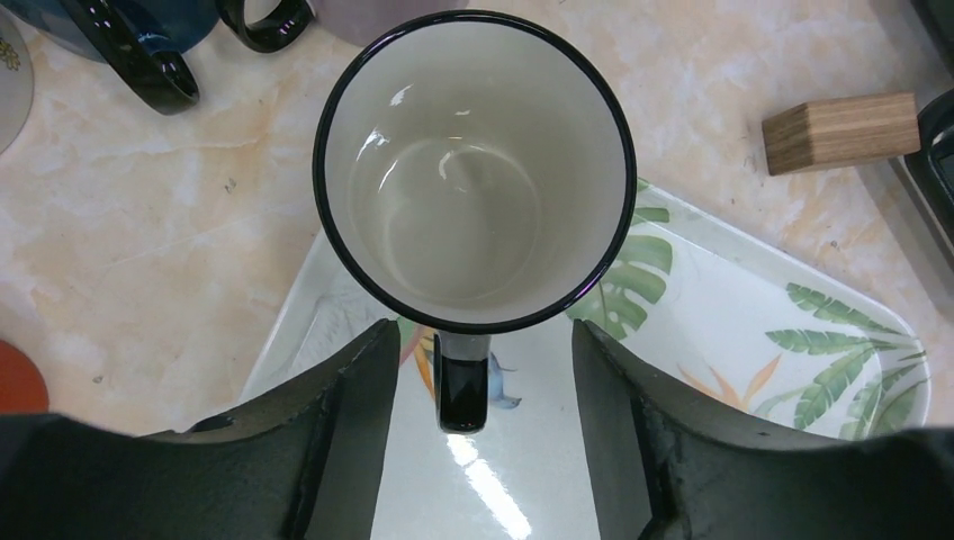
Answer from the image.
Imagine wiping the image blank with a sideways stroke beginning at the left border. Does the wooden block located at (839,128) vanish ahead of the centre point?
no

If this photo were placed immediately to the left of another photo, would the wooden block located at (839,128) be closer to the join than to this photo's outer edge?
yes

Pushing the leaf-print tray located at (788,339) rightward: does that bring it nearer the image centre?
no

